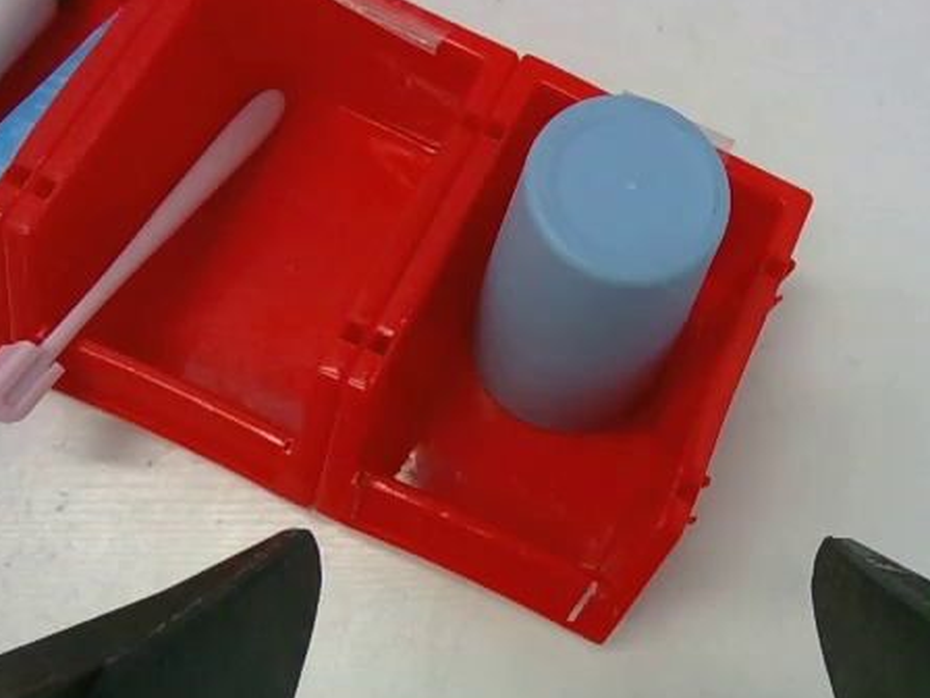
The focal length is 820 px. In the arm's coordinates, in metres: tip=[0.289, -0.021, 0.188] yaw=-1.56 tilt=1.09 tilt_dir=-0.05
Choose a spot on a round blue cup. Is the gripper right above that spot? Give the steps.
Round blue cup: pixel (613, 231)
Going straight down, the gripper lands at: (517, 596)
Error right in the image ≈ 0.019 m
Error up in the image ≈ 0.096 m
Image right, in the arm's axes = (cos(yaw), sin(yaw)) = (cos(-1.56), sin(-1.56)) = (0.011, -1.000)
Image up, in the arm's axes = (-sin(yaw), cos(yaw)) = (1.000, 0.011)
Move = error right × image right + error up × image up = 0.019 × (0.011, -1.000) + 0.096 × (1.000, 0.011) = (0.096, -0.018) m
Goal = tip + move = (0.289, -0.021) + (0.096, -0.018) = (0.385, -0.039) m
Length of the move = √(0.096² + (-0.018)²) = 0.098 m
Lined up (within 0.02 m)? 0.098 ≥ 0.02, so no
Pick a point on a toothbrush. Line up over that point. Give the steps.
Toothbrush: pixel (23, 370)
Going straight down, the gripper lands at: (517, 596)
Error right in the image ≈ -0.170 m
Error up in the image ≈ 0.071 m
Image right, in the arm's axes = (cos(yaw), sin(yaw)) = (cos(-1.56), sin(-1.56)) = (0.011, -1.000)
Image up, in the arm's axes = (-sin(yaw), cos(yaw)) = (1.000, 0.011)
Move = error right × image right + error up × image up = -0.170 × (0.011, -1.000) + 0.071 × (1.000, 0.011) = (0.069, 0.171) m
Goal = tip + move = (0.289, -0.021) + (0.069, 0.171) = (0.358, 0.150) m
Length of the move = √(0.069² + 0.171²) = 0.184 m
Lined up already (within 0.02 m)? 0.184 ≥ 0.02, so no
